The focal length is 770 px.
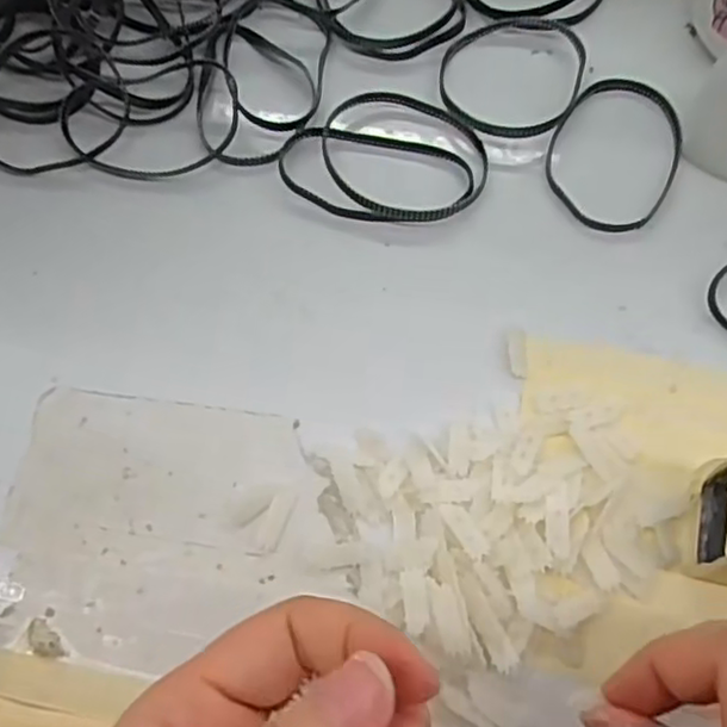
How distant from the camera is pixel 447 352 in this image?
27.0cm

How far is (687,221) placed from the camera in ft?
0.937

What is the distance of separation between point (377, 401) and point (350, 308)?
0.036 m

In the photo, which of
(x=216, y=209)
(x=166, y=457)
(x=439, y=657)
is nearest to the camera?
(x=439, y=657)

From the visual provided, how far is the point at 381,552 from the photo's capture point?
243 millimetres

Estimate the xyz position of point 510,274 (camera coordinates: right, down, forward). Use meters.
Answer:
(0.053, -0.032, 0.279)

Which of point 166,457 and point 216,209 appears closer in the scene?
point 166,457

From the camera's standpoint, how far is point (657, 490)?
0.246 metres

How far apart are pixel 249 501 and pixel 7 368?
0.330 feet

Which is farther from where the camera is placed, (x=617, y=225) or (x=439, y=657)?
(x=617, y=225)

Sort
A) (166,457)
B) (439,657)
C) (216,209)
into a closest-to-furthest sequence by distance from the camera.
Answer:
(439,657) → (166,457) → (216,209)

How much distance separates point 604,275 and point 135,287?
0.562 ft

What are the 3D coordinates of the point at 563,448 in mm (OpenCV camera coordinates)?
(64, 28, 250)

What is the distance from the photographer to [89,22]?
0.315 meters

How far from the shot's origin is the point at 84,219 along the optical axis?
29.6cm

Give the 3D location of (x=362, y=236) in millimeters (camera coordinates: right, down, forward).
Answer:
(0, -47, 288)

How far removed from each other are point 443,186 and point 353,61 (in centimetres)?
7.3

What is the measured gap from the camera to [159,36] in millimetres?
314

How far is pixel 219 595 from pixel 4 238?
0.159 m

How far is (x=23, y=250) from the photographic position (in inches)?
11.51

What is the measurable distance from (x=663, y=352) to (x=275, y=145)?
0.531ft

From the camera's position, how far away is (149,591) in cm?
24.2
